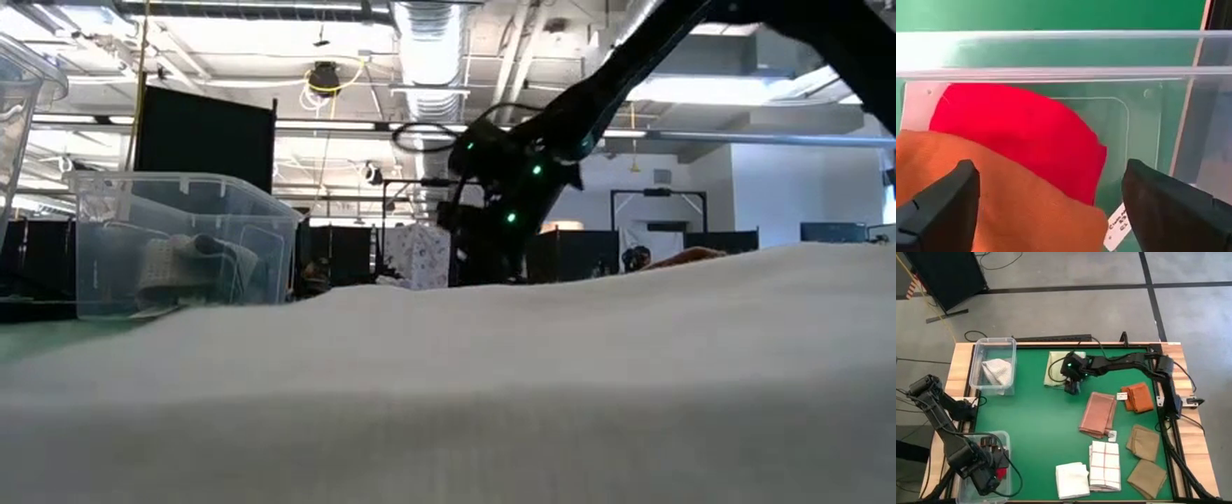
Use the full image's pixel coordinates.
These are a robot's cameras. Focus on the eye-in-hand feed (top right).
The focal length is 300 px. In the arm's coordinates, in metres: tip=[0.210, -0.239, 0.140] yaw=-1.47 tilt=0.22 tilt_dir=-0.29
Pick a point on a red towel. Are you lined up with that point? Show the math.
Red towel: pixel (1024, 134)
Where the gripper would land: (1025, 132)
Offset right in the image ≈ -0.001 m
Offset up in the image ≈ -0.002 m
Image right, in the arm's axes = (cos(yaw), sin(yaw)) = (cos(-1.47), sin(-1.47)) = (0.101, -0.995)
Image up, in the arm's axes = (-sin(yaw), cos(yaw)) = (0.995, 0.101)
Move = offset right × image right + offset up × image up = -0.001 × (0.101, -0.995) + (-0.002) × (0.995, 0.101) = (-0.002, 0.001) m
Goal = tip + move = (0.210, -0.239) + (-0.002, 0.001) = (0.208, -0.238) m
Distance to move = √((-0.002)² + 0.001²) = 0.002 m
Lined up (within 0.02 m)? 0.002 < 0.02, so yes
